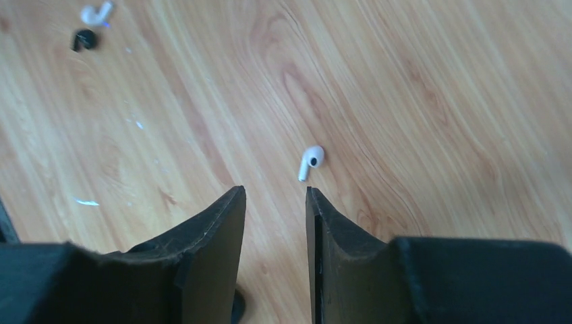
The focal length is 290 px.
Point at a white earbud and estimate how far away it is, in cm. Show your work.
Location: (312, 158)
Edge pixels: (299, 172), (322, 148)
Span in the image = √((322 − 299)² + (172 − 148)²) = 33 px
Physical span ≈ 2.7 cm
Depth = focal length × physical span ÷ span in the image = 290 × 2.7 ÷ 33 = 23.7 cm
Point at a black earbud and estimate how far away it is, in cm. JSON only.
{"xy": [86, 37], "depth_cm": 26.9}
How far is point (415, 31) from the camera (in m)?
0.207
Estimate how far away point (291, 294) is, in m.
0.250
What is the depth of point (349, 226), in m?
0.092
